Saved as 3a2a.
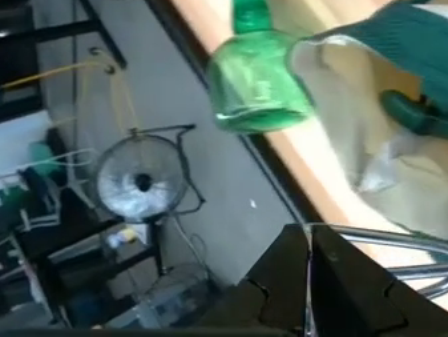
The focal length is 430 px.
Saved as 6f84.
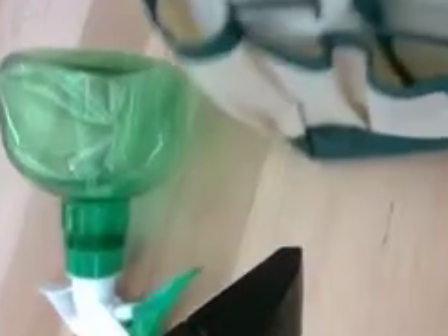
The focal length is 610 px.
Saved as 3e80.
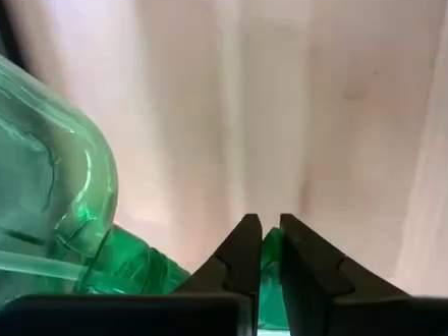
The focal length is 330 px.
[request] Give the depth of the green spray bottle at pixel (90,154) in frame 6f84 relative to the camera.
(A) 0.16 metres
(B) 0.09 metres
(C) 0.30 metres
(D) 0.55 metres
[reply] C
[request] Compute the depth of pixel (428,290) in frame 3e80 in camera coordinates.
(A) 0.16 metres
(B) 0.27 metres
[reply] A
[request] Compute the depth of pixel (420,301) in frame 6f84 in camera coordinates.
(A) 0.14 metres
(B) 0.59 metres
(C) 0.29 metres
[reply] C
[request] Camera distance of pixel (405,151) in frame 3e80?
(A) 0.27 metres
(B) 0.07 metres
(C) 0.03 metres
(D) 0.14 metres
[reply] D
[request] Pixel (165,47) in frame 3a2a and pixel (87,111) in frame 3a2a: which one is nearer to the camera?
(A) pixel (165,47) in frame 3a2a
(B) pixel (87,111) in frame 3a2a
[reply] A
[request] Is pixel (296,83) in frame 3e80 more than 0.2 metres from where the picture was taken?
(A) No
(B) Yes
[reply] A
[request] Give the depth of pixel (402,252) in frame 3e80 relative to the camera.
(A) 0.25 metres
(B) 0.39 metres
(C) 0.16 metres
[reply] C
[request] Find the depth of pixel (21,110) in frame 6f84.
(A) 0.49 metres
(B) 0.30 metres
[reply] B
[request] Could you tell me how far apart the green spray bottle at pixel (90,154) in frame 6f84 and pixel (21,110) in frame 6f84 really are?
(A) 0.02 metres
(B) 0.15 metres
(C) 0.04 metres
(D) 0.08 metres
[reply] C
